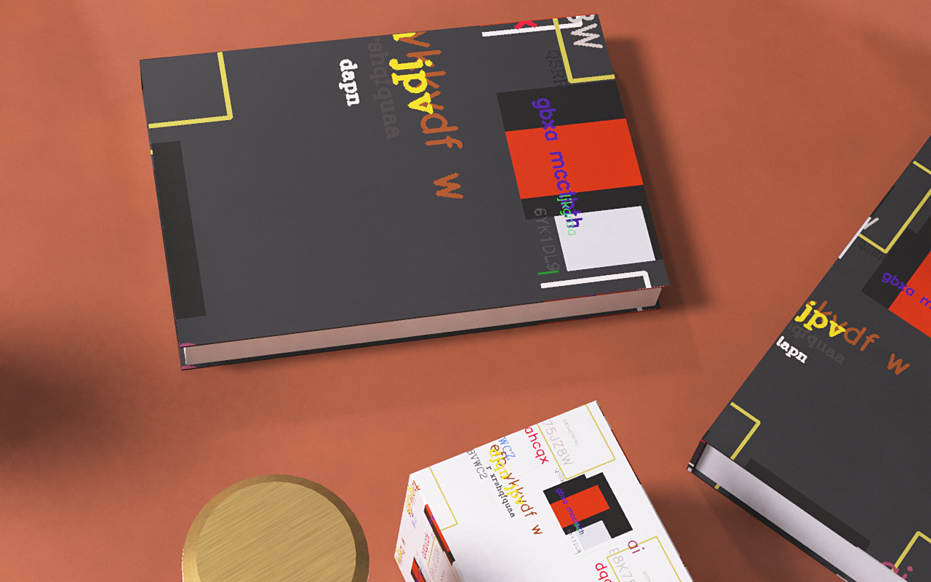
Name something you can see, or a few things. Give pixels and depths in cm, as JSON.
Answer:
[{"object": "book", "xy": [396, 189], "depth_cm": 76.7}]

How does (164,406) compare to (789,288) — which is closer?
(164,406)

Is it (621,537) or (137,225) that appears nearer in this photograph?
(621,537)

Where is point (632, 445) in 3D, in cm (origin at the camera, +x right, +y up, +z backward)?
(6.1, -5.7, -74.9)

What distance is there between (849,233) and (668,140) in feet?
0.26

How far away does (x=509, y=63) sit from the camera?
799mm

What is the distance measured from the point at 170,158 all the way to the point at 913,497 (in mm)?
299

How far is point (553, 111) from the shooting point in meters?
0.79

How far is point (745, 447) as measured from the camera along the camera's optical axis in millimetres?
722

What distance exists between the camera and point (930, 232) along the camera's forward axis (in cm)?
77.2

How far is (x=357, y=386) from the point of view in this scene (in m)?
0.75

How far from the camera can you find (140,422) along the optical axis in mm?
734

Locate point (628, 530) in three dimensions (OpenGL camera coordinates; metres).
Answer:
(0.052, -0.077, -0.650)

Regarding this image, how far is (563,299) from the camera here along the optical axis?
2.470ft

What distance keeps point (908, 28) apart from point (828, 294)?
0.513ft

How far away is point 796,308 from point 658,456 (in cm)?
8.6

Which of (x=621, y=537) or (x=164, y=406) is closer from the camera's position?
(x=621, y=537)

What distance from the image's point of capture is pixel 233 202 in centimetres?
75.8
